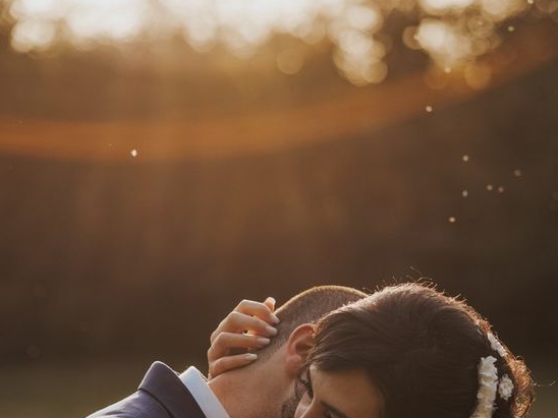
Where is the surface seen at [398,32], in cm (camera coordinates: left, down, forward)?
(-257, -381, 2483)

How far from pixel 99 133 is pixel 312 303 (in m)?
19.4

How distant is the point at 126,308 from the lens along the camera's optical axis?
79.0 feet

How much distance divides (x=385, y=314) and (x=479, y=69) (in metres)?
21.6

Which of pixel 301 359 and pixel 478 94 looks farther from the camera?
pixel 478 94

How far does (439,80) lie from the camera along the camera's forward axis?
2462 cm

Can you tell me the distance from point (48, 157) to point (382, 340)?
2023cm

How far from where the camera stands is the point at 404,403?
3633 mm

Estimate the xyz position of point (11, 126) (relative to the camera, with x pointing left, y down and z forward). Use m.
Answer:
(5.43, -1.67, 23.44)

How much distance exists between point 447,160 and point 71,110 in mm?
7883

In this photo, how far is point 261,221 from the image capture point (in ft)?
77.3

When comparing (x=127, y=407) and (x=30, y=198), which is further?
(x=30, y=198)

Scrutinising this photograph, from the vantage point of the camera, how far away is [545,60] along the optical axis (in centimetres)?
2526

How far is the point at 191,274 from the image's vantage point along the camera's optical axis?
23.8 meters

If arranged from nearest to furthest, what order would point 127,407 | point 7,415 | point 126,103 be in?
point 127,407, point 7,415, point 126,103

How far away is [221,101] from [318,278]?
4.10 m

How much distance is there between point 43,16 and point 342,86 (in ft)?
20.7

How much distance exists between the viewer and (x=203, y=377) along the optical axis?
4.01 meters

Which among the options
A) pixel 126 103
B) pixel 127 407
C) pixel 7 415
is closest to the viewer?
pixel 127 407

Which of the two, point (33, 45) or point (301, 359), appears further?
point (33, 45)

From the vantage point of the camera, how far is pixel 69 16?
23.3m

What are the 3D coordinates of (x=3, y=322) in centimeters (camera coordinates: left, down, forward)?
(571, 236, 2389)

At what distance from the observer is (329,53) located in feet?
81.0
